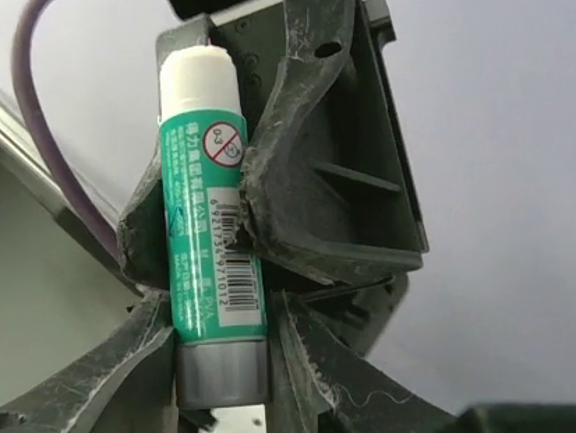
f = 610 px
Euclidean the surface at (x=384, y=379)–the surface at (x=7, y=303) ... 367 centimeters
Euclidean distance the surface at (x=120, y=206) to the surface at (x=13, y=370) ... 268 centimeters
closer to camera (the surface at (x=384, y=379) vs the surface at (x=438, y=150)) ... the surface at (x=384, y=379)
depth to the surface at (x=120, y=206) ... 84 centimeters
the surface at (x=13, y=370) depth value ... 308 centimeters
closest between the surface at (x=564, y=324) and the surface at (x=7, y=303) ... the surface at (x=564, y=324)
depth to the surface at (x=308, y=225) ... 14 centimeters
